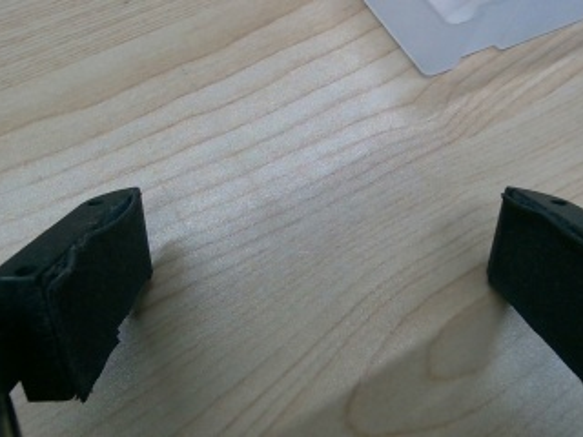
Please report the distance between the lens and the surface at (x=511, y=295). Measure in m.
It's about 0.087 m away.
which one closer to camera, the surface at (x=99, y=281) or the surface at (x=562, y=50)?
Closer: the surface at (x=99, y=281)
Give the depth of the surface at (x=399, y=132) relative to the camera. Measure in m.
0.116 m from the camera.
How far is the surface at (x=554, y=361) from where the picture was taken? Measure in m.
Roughly 0.091 m.
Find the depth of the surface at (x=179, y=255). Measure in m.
0.100 m from the camera.
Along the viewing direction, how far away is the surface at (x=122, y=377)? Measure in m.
Estimated at 0.088 m.
